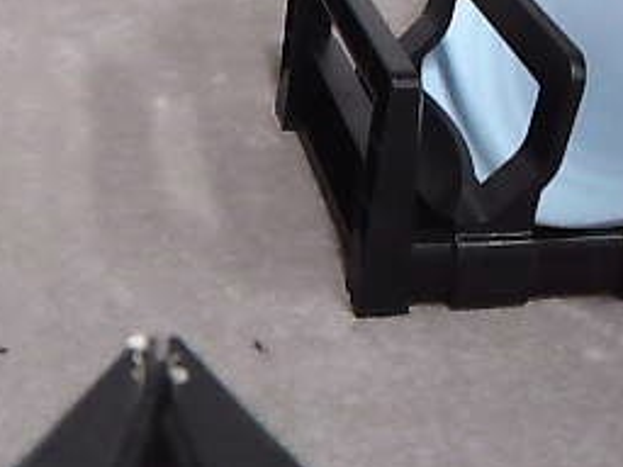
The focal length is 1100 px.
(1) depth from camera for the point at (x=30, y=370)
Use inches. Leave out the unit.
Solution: 11.4
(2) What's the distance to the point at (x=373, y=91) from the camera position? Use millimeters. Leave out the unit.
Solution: 299
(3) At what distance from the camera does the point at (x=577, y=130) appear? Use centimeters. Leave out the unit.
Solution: 35.7
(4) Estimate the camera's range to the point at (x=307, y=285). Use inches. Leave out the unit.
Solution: 13.2
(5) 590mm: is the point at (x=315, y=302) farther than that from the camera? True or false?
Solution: false
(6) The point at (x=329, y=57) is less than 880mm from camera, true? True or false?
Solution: true
